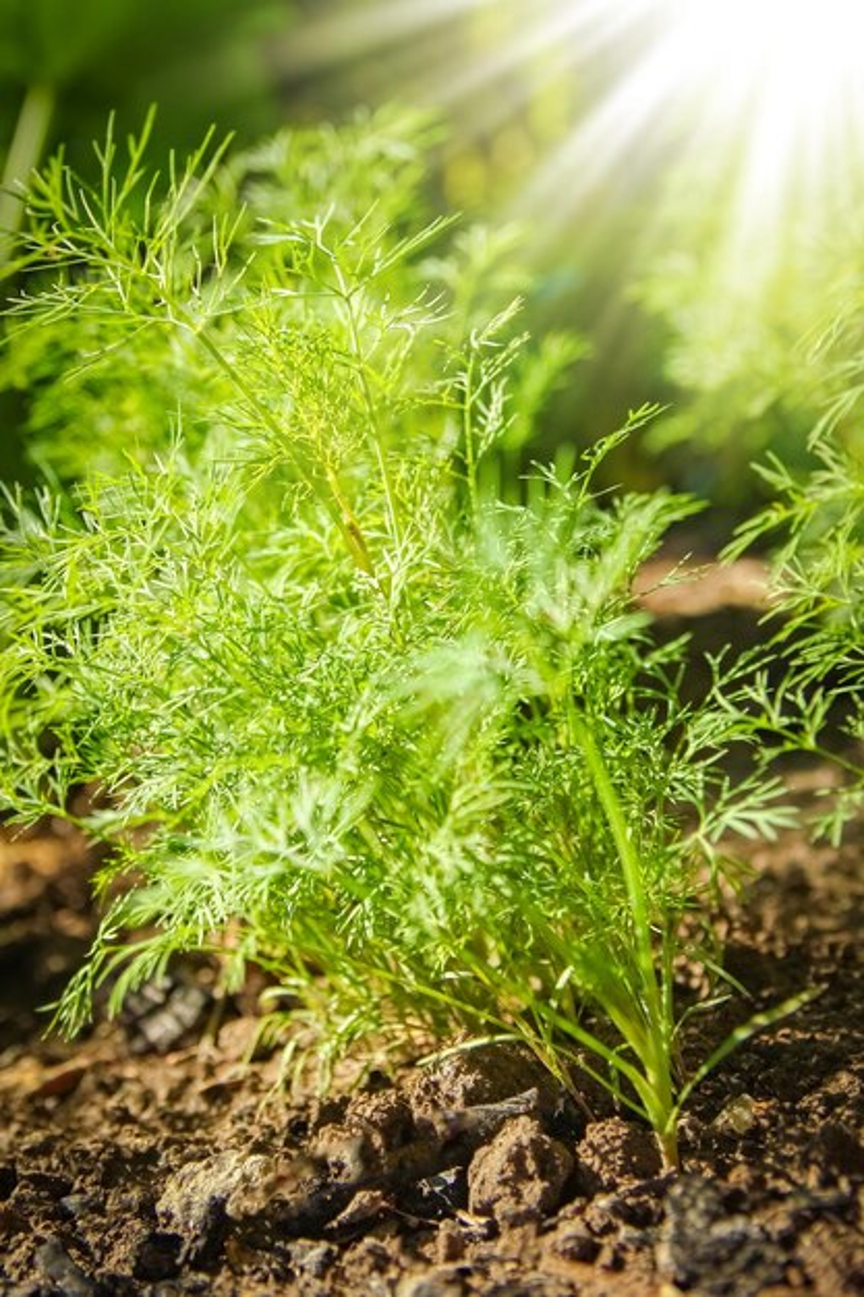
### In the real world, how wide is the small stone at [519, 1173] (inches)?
About 1 inch.

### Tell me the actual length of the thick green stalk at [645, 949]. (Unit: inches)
About 4 inches.

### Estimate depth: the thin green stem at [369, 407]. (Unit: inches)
About 18 inches.

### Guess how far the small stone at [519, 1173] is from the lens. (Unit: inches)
About 18 inches.

